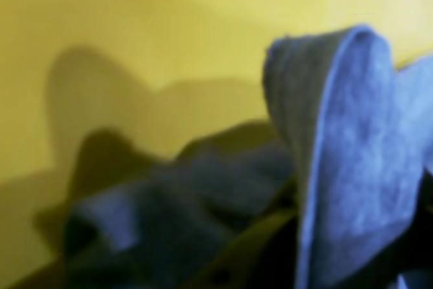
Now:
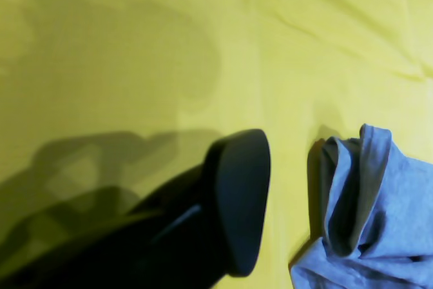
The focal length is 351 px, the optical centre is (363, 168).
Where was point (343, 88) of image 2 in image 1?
[117, 70]
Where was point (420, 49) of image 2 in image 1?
out of view
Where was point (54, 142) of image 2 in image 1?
out of view
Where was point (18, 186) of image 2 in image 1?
out of view
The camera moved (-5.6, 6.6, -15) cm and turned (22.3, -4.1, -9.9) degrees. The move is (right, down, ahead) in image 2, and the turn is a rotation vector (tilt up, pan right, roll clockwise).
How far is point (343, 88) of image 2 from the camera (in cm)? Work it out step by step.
In image 1: (117, 70)
Lens distortion: small
Corrected for the turn = (117, 70) rotated by (-22.3, 4.1, 9.9) degrees = (171, 175)
Parallax in x = 171 - 343 = -172 px
Pixels from centre = 171 - 363 = -192 px
Depth = (focal length * move right - pixels from centre * move ahead) / parallax = (351 * (-5.6) - (-192) * (-15)) / (-172) = (-1965.6 - 2880) / (-172) = -4845.6 / (-172) = 28.2 cm
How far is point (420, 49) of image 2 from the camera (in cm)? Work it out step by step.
In image 1: out of view, so can't triangulate
Depth ≈ 41.0 cm
